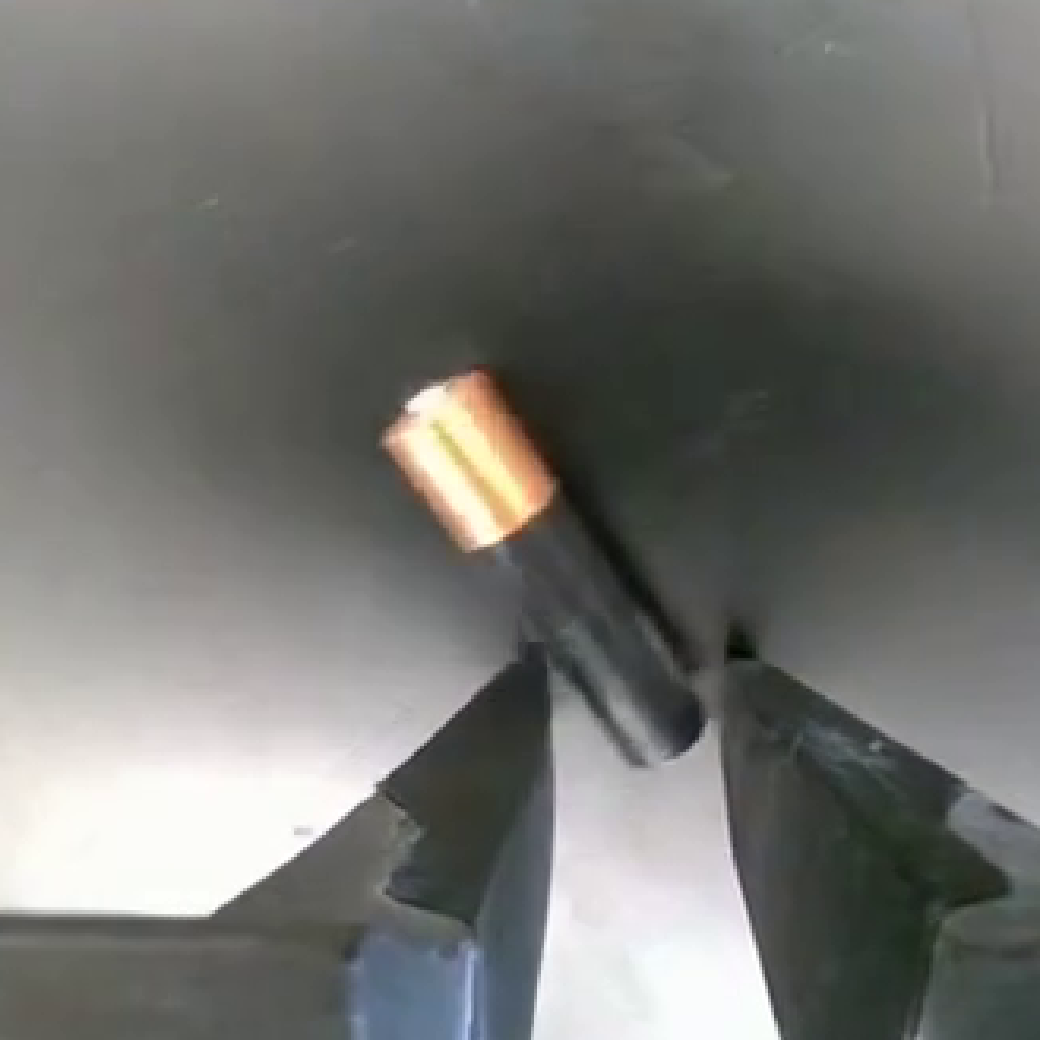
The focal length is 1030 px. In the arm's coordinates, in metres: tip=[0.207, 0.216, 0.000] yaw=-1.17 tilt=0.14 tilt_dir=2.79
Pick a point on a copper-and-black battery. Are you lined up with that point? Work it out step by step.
Copper-and-black battery: pixel (542, 576)
Spot straight below the gripper: (628, 710)
Gap right in the image ≈ -0.009 m
Gap up in the image ≈ 0.016 m
Image right, in the arm's axes = (cos(yaw), sin(yaw)) = (cos(-1.17), sin(-1.17)) = (0.390, -0.921)
Image up, in the arm's axes = (-sin(yaw), cos(yaw)) = (0.921, 0.390)
Move = gap right * image right + gap up * image up = -0.009 * (0.390, -0.921) + 0.016 * (0.921, 0.390) = (0.011, 0.015) m
New position = tip + move = (0.207, 0.216) + (0.011, 0.015) = (0.218, 0.231) m
Distance to move = sqrt(0.011^2 + 0.015^2) = 0.019 m
Lined up (within 0.02 m)? 0.019 < 0.02, so yes
